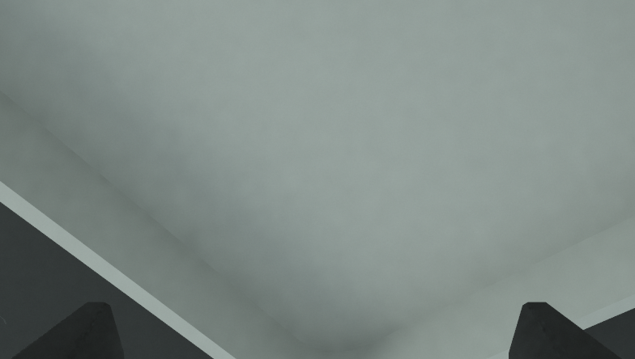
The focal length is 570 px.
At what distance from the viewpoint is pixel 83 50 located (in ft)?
0.650

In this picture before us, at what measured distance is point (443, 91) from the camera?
20.5 centimetres

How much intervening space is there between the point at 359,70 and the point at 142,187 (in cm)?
9.9

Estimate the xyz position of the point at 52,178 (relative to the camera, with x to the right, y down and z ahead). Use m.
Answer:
(-0.094, 0.000, 0.205)

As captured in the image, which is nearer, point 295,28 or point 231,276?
point 295,28

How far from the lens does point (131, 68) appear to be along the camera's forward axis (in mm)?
202

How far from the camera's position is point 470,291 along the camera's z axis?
261 millimetres

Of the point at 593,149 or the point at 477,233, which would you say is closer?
the point at 593,149

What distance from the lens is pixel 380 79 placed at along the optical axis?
20.2 cm

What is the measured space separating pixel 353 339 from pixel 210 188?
0.358 ft

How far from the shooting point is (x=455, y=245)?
246 mm

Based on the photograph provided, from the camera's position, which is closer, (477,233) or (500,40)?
(500,40)

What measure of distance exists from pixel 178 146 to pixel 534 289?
6.23 inches

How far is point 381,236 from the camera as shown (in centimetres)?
24.3

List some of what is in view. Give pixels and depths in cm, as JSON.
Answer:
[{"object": "tray", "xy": [341, 162], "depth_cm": 22.2}]

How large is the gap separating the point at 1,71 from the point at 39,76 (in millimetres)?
13

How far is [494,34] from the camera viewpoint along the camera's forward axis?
0.192 meters

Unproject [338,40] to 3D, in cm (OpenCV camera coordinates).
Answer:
(0.7, -4.7, 19.4)
